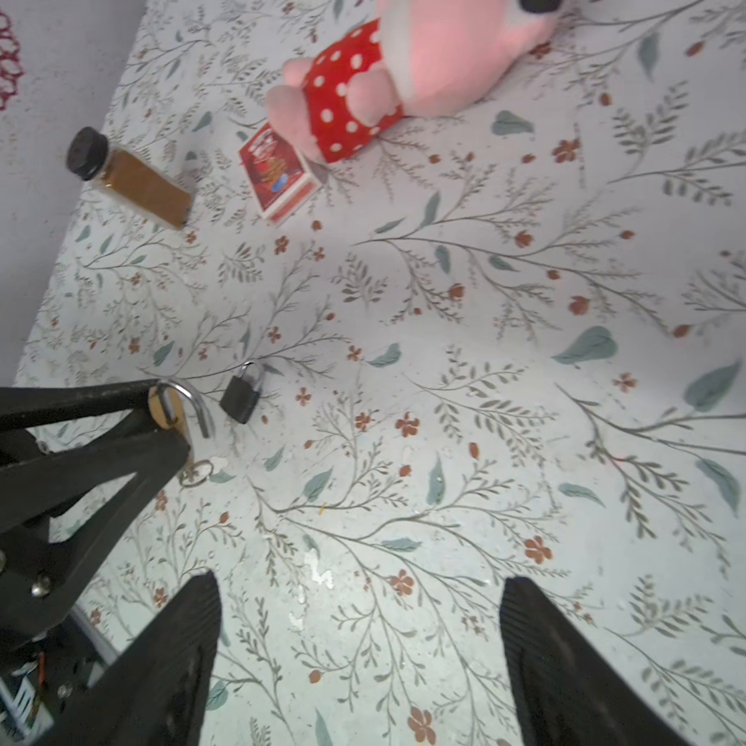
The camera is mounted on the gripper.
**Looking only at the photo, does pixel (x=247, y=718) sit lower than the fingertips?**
yes

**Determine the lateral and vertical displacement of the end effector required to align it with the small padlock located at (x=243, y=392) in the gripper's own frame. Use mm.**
98 millimeters left / 94 millimeters down

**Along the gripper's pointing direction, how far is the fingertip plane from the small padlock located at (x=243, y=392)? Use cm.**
24.7 centimeters

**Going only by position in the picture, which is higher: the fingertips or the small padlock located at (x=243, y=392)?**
the small padlock located at (x=243, y=392)

